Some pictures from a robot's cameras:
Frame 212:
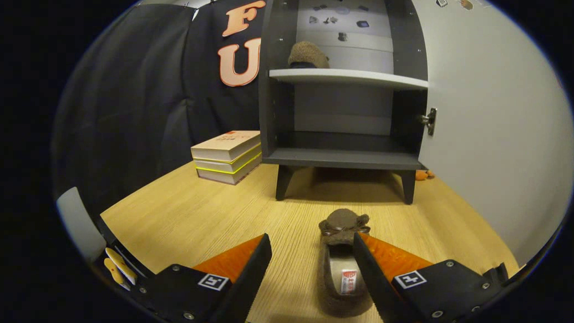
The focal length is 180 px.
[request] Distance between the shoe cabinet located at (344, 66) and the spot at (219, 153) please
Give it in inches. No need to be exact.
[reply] Around 19 inches
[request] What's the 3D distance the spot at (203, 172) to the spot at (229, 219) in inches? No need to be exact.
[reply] Around 10 inches
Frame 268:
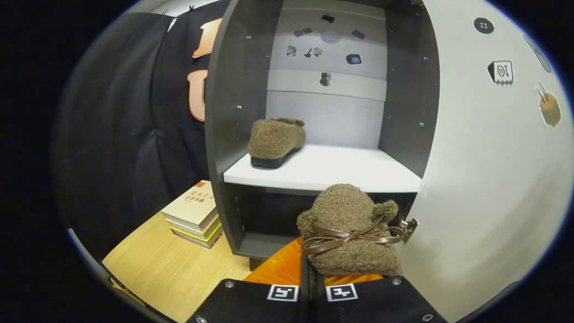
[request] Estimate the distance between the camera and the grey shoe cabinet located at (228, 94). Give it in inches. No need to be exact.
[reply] Around 10 inches
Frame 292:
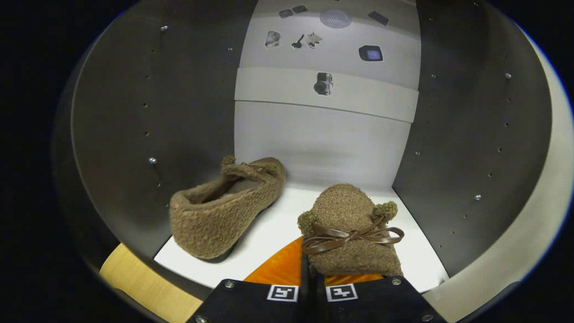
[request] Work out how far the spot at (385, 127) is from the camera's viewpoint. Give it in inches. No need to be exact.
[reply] Around 11 inches
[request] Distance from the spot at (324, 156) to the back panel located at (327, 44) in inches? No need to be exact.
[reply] Around 9 inches
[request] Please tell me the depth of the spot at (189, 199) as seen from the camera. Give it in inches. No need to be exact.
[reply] Around 6 inches
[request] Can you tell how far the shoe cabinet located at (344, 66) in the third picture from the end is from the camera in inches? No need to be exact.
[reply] Around 19 inches
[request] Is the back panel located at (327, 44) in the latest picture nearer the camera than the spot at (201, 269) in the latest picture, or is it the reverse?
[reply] The spot at (201, 269) in the latest picture
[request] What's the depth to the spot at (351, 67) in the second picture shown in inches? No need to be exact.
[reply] Around 17 inches
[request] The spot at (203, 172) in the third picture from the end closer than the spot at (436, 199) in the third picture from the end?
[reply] No
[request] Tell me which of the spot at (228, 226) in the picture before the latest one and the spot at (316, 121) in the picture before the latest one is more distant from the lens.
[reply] The spot at (316, 121) in the picture before the latest one
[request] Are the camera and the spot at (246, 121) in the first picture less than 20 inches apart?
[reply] No
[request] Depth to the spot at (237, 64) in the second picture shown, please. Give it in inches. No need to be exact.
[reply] Around 10 inches
